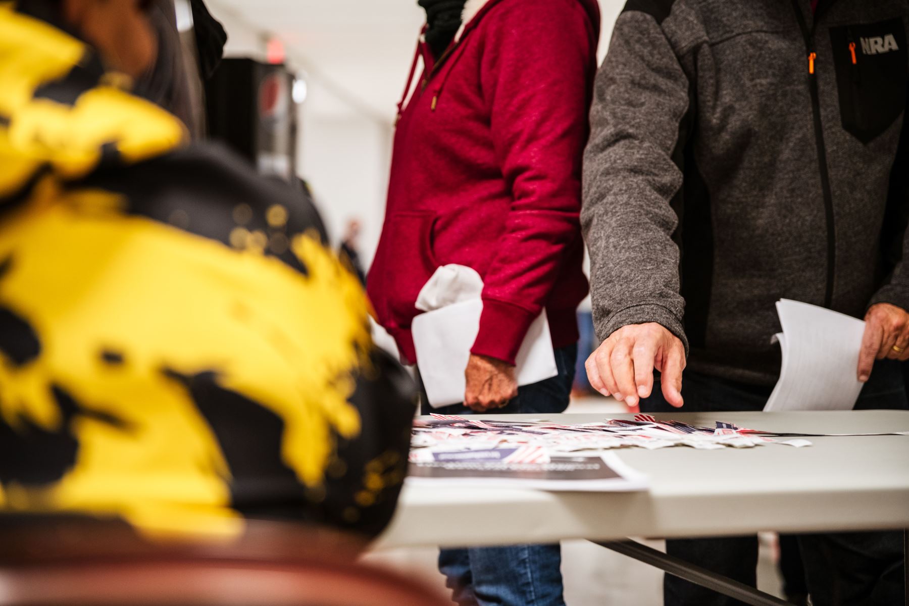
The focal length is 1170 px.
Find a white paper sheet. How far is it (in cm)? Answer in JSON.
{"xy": [816, 359], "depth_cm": 141.4}
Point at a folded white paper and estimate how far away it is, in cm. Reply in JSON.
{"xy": [460, 336], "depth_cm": 152.7}
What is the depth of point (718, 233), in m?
1.50
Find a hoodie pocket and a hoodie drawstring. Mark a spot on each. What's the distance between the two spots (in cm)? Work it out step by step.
Hoodie pocket: pixel (409, 260), depth ≈ 157.7 cm
Hoodie drawstring: pixel (409, 80), depth ≈ 175.4 cm
Gap in the image plane ≈ 27.7 cm
Depth gap = 175.4 - 157.7 = 17.7 cm
Straight-line distance = sqrt(gap in the image plane^2 + depth gap^2) = sqrt(27.7^2 + 17.7^2) = 32.9 cm
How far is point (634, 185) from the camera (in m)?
1.39
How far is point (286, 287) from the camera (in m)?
0.79
